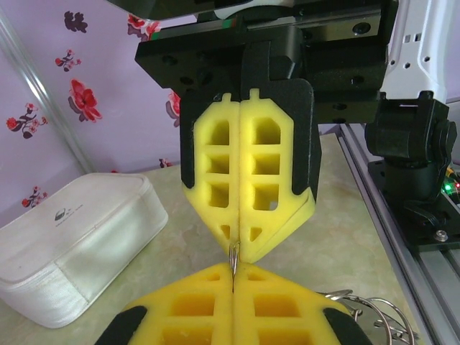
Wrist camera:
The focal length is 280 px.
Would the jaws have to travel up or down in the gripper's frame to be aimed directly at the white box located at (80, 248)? down
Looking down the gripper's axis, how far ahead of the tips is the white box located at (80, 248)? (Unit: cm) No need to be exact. approx. 21 cm
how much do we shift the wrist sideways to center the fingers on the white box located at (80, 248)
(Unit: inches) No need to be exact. 8 in left
